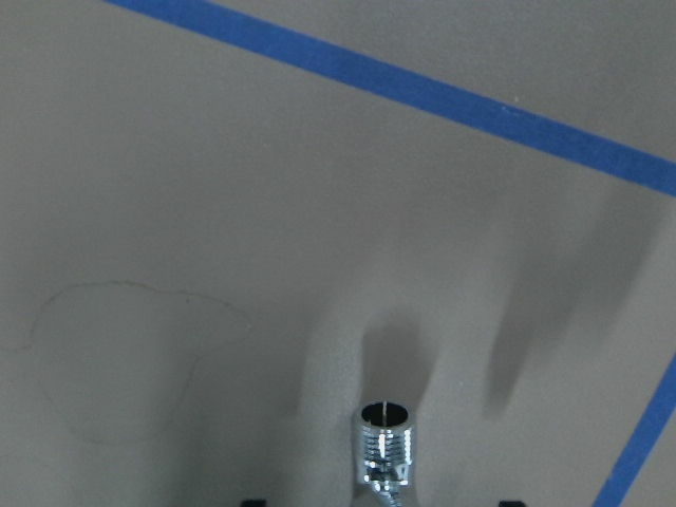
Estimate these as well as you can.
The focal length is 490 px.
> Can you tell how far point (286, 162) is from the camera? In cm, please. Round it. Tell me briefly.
Along the camera's viewing axis, point (286, 162) is 16 cm out.
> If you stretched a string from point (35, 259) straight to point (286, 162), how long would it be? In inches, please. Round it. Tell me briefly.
The distance separating point (35, 259) and point (286, 162) is roughly 4 in.
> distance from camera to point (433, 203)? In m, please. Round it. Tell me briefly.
The camera sees point (433, 203) at a depth of 0.16 m.
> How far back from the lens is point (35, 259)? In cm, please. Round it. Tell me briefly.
The z-distance from the camera to point (35, 259) is 18 cm.
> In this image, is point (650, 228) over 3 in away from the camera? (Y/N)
Y.
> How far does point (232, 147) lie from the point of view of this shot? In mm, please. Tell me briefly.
The range from the camera to point (232, 147) is 163 mm.
